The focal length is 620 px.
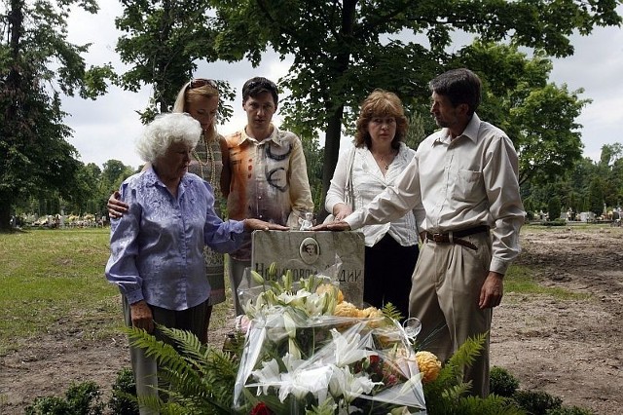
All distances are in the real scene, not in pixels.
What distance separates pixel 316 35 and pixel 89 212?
67949mm

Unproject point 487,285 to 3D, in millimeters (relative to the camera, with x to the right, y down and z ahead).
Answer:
(898, 401, 3152)

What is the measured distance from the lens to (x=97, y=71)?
16156mm

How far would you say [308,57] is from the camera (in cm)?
1161

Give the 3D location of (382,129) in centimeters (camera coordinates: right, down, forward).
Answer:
(45, -50, 390)

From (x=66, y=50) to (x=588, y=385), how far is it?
32.0 m

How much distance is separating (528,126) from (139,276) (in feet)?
71.5

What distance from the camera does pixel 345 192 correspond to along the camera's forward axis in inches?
160

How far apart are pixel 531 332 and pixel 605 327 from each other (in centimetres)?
124

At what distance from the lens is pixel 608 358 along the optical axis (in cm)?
664

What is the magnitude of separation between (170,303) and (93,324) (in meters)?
5.81

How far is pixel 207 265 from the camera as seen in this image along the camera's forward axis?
3.77 meters

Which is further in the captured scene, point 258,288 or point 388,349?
point 258,288

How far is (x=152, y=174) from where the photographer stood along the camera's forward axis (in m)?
3.07

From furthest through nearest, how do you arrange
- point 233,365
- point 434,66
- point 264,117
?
point 434,66 > point 264,117 > point 233,365

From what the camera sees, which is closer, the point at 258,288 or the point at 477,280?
the point at 258,288

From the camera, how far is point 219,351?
1.83m

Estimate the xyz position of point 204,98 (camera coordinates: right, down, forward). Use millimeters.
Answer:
(-626, -637, 3619)

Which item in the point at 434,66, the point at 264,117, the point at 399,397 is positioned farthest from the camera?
the point at 434,66

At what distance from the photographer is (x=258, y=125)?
148 inches

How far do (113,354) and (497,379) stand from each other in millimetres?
4068

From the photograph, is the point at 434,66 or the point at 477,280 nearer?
the point at 477,280

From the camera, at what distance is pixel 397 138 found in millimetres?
4059
